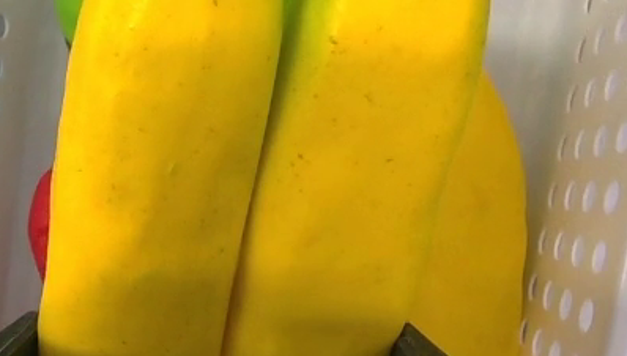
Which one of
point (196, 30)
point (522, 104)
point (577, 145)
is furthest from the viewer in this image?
point (522, 104)

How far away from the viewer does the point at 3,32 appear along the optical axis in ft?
0.788

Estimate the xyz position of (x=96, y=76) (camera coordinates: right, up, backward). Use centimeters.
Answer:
(-3.0, 1.4, -9.4)

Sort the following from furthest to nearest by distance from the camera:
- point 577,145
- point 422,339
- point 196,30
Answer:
point 577,145, point 422,339, point 196,30

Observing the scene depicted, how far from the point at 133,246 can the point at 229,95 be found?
2.6 cm

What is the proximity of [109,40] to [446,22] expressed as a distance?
0.047 meters

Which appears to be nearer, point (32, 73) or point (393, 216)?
point (393, 216)

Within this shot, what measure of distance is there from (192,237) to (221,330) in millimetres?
17

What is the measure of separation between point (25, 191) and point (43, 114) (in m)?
0.031

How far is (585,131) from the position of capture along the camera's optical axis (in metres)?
0.207

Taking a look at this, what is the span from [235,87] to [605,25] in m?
0.147

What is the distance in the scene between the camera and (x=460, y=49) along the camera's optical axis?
0.103 meters

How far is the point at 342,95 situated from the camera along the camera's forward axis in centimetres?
9.9

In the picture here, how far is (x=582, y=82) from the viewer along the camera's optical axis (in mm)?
218

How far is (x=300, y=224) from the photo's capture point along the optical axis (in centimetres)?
10.3

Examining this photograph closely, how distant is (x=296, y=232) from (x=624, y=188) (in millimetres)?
101

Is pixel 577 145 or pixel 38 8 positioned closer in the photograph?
pixel 577 145

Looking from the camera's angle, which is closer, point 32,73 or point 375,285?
point 375,285

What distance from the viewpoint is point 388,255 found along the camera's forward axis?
0.112 metres

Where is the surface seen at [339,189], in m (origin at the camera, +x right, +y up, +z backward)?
(0.004, -0.002, -0.103)

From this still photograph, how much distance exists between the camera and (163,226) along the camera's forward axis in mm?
97

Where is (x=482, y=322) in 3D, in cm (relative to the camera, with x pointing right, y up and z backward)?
(5.1, -4.5, -21.3)

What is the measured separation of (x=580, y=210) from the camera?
0.648 feet
